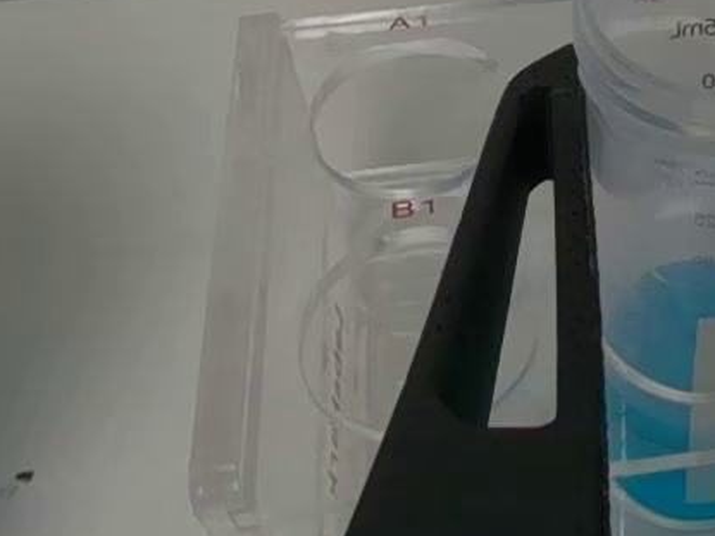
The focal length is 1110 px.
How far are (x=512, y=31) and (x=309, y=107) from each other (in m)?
0.035

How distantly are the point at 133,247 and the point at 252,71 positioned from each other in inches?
3.84

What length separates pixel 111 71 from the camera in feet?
0.964

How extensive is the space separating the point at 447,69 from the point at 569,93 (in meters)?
0.061

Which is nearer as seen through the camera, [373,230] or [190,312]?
[373,230]

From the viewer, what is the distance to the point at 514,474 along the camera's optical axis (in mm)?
78

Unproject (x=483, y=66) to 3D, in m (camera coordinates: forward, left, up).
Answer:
(0.175, -0.020, 0.032)

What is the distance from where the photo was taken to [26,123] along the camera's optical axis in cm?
28.9

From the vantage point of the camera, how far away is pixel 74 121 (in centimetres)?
28.7

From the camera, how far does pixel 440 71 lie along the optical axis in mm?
176

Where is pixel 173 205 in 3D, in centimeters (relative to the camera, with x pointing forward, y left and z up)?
(27.3, 4.1, 1.5)

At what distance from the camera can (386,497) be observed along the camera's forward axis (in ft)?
0.258

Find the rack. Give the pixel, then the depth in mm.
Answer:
(283, 335), 156 mm

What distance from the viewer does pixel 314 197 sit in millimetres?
167

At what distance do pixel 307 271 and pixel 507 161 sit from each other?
2.15 inches

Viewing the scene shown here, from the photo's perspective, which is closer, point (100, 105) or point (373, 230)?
point (373, 230)

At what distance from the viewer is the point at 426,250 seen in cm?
15.9

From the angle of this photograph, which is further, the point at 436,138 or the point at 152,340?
the point at 152,340

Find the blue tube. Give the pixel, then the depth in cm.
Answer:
(714, 197), 11.2 cm
